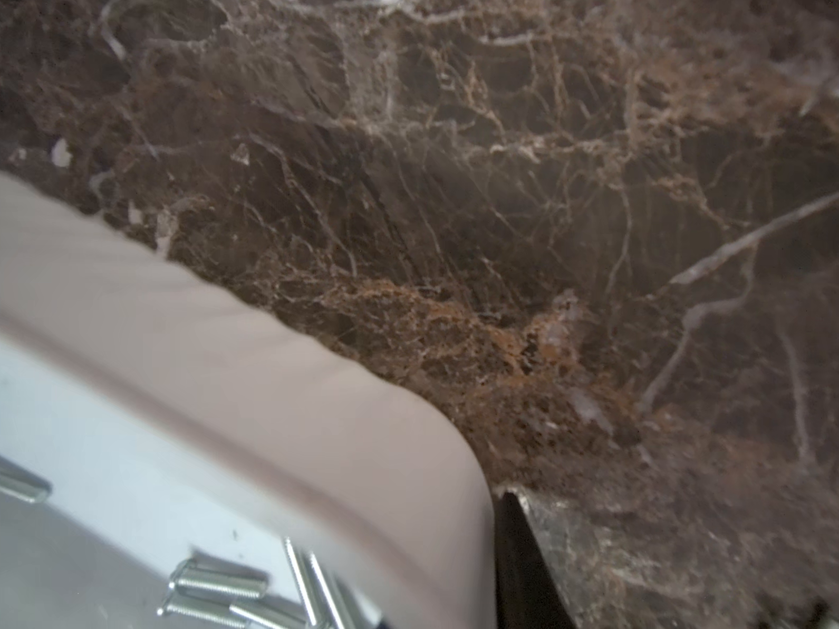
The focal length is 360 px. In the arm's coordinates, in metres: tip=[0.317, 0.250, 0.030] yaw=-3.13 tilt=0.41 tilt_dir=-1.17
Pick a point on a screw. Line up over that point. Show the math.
Screw: at (190, 577)
Where the gripper would land: (480, 483)
Gap right in the picture ~ -0.104 m
Gap up in the picture ~ -0.041 m
Picture right, in the arm's axes = (cos(yaw), sin(yaw)) = (cos(-3.13), sin(-3.13)) = (-1.000, -0.012)
Picture up, in the arm's axes = (-sin(yaw), cos(yaw)) = (0.012, -1.000)
Move = gap right * picture right + gap up * picture up = -0.104 * (-1.000, -0.012) + (-0.041) * (0.012, -1.000) = (0.104, 0.042) m
New position = tip + move = (0.317, 0.250) + (0.104, 0.042) = (0.421, 0.292) m
Length of the move = sqrt(0.104**2 + 0.042**2) = 0.112 m
Lined up before the move (within 0.02 m)? 0.112 >= 0.02, so no
